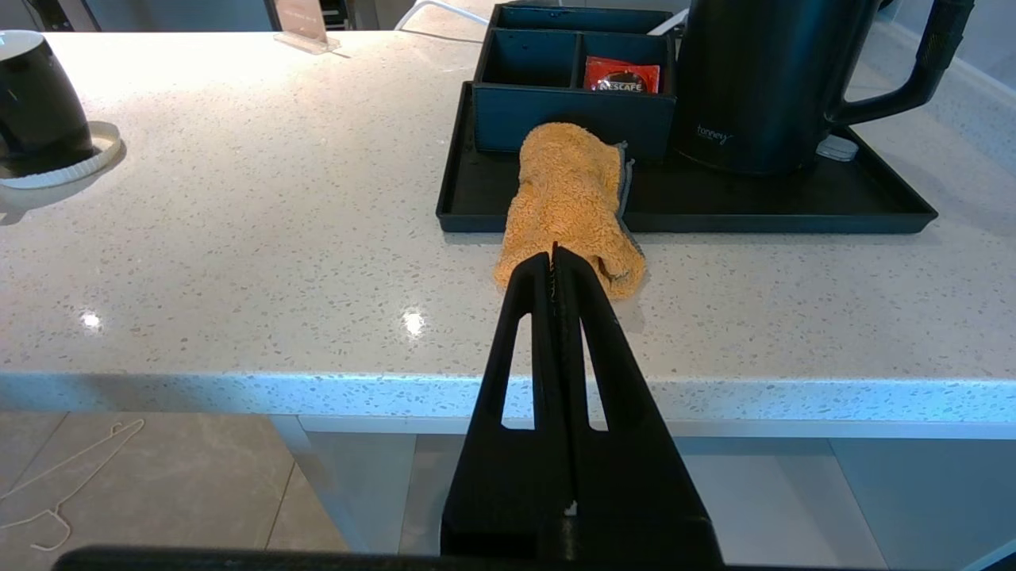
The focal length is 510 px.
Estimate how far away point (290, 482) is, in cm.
109.5
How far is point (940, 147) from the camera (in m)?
0.44
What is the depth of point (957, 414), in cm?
28.3
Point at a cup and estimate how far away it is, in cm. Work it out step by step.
Pixel: (36, 98)
Edge pixels: (47, 44), (47, 170)
Size in pixels = 170 - 44 = 126 px
Actual size ~ 9.8 cm
Depth = focal length * actual size / size in pixels = 510 * 9.8 / 126 = 39.7 cm
